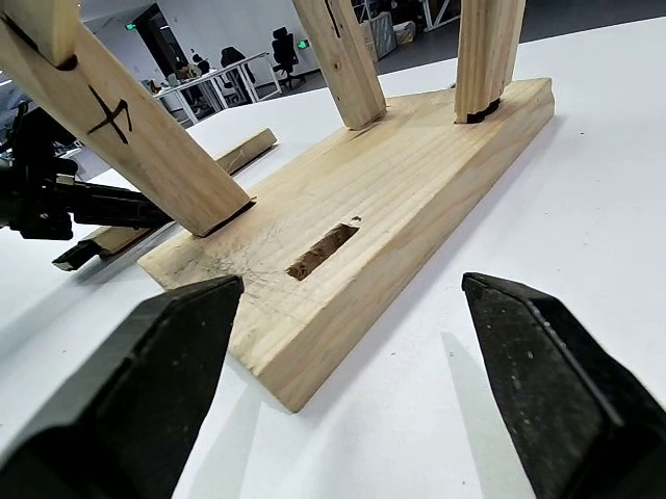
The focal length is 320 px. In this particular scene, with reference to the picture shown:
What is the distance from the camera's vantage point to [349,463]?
0.094 m

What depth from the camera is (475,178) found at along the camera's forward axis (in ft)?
0.523

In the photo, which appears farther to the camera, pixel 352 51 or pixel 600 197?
pixel 352 51

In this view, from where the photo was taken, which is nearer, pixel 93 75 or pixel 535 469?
pixel 535 469

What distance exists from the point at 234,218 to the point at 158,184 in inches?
1.76

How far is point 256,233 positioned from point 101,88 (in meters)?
0.098

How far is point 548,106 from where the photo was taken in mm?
197

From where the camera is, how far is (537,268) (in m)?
0.122

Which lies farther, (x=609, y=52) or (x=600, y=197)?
(x=609, y=52)

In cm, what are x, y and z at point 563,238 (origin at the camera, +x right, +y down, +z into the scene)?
(8.8, -1.1, 12.8)

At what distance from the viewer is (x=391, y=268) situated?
13.1cm

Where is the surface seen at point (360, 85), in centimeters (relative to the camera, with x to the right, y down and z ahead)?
(1.1, -13.6, 24.0)

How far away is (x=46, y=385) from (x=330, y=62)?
269 mm

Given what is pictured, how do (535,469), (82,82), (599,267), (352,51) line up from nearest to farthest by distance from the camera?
(535,469) < (599,267) < (82,82) < (352,51)

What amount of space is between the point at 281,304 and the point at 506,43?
17.3cm

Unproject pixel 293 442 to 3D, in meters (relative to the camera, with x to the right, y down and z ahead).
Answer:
(-0.017, 0.059, 0.105)

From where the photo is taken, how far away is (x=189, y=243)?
19.5 cm

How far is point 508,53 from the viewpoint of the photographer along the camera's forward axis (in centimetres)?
16.8

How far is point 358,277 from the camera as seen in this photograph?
0.391ft

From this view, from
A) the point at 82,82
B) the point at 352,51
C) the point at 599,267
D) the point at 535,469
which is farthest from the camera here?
the point at 352,51

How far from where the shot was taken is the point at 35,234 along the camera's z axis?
0.243 m

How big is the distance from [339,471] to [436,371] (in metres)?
0.043

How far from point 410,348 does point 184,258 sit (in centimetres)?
13.8
